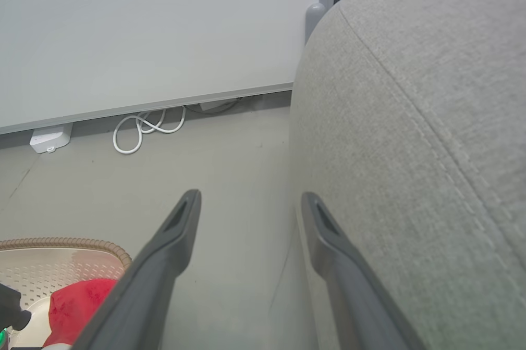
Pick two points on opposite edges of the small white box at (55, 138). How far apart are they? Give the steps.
True size ~ 10.5 cm
Opposite edges: (29, 143), (70, 136)
Apparent size = sqrt((70 - 29)**2 + (143 - 136)**2) = 42 px
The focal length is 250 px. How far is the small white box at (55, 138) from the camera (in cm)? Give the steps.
Distance from the camera = focal length * true size / apparent size = 250 * 10.5 / 42 = 62.5 cm
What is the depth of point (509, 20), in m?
0.12
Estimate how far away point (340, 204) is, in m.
0.15
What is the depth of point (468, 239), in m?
0.08
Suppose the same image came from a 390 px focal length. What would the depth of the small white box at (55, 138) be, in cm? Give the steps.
Distance from the camera = focal length * true size / apparent size = 390 * 10.5 / 42 = 97.5 cm
